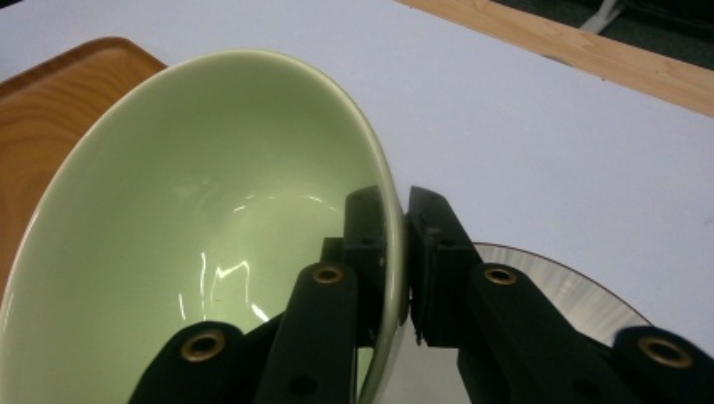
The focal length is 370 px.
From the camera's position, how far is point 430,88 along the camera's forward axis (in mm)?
312

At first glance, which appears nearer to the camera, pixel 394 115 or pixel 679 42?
pixel 394 115

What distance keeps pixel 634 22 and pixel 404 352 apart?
1745mm

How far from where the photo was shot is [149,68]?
34.5 centimetres

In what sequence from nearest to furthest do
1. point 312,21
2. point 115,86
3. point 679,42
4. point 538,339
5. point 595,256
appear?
point 538,339 → point 595,256 → point 115,86 → point 312,21 → point 679,42

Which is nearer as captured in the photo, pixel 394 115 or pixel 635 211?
pixel 635 211

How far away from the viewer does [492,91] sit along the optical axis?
30.6 centimetres

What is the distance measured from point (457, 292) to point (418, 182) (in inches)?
7.22

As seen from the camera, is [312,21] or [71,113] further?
[312,21]

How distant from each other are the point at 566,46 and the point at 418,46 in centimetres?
15.5

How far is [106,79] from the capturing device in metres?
0.341

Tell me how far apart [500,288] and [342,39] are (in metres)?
0.346

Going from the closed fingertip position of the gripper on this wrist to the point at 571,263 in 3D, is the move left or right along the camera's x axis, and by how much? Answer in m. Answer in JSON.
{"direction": "right", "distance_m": 0.118}

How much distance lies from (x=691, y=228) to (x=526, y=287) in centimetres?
23.5

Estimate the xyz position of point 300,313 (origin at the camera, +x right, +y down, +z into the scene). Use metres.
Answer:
(-0.009, 0.019, 0.061)

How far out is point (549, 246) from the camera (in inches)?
8.71

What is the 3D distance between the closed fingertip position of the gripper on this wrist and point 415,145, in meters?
0.173

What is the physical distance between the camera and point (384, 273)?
0.075m

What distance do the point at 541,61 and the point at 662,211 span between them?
6.51 inches

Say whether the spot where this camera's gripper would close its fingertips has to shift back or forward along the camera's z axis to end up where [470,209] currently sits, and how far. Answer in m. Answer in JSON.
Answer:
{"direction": "forward", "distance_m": 0.127}

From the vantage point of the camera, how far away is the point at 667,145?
0.864 feet

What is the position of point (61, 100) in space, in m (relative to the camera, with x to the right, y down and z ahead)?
(-0.266, -0.092, 0.327)

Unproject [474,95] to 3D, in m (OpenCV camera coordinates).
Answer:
(0.098, -0.089, 0.304)

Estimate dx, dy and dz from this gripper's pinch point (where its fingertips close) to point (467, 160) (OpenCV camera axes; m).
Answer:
(0.071, -0.036, 0.151)

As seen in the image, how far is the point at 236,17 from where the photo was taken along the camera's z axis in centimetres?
40.0

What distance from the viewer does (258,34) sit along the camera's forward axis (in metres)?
0.377

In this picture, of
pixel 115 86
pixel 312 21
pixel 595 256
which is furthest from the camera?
pixel 312 21
